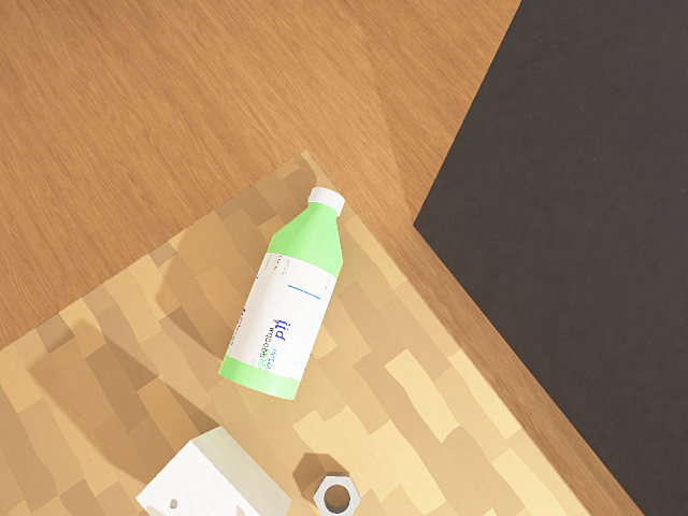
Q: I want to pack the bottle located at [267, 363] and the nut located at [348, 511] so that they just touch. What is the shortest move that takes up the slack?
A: 6.5 cm.
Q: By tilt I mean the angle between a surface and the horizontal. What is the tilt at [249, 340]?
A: 23 degrees.
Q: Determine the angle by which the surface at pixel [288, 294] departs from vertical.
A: 84 degrees.
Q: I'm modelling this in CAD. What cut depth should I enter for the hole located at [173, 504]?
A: 0.4 cm.
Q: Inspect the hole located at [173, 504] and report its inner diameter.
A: 0.6 cm.
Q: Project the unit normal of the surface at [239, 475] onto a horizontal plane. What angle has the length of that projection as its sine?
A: 90 degrees.
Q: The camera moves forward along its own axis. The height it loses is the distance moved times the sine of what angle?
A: 76 degrees.
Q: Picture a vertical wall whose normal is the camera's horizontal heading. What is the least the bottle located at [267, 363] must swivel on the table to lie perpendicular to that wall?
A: 19 degrees.
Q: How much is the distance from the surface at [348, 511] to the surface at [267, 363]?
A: 13.3 cm.
